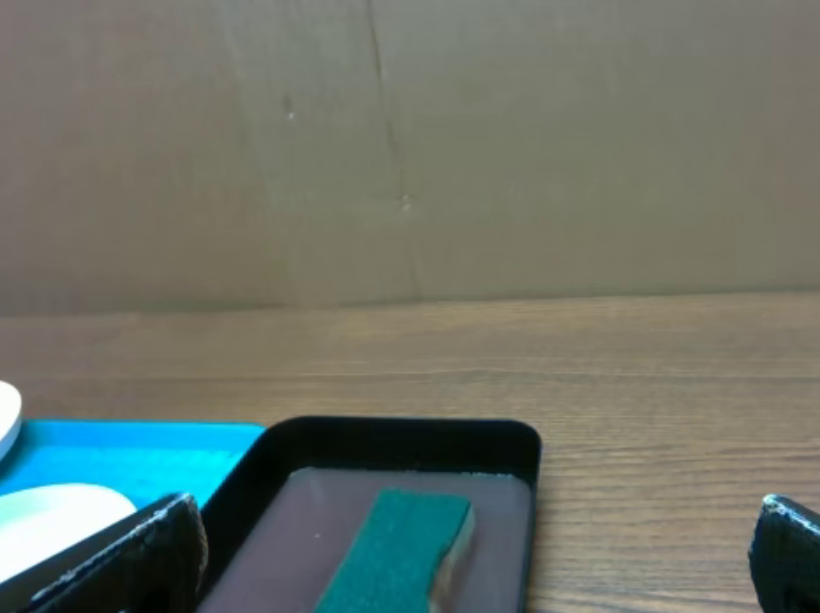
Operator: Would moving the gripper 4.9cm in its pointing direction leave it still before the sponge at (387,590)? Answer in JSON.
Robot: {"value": true}
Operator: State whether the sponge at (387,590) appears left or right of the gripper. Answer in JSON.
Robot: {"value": "left"}
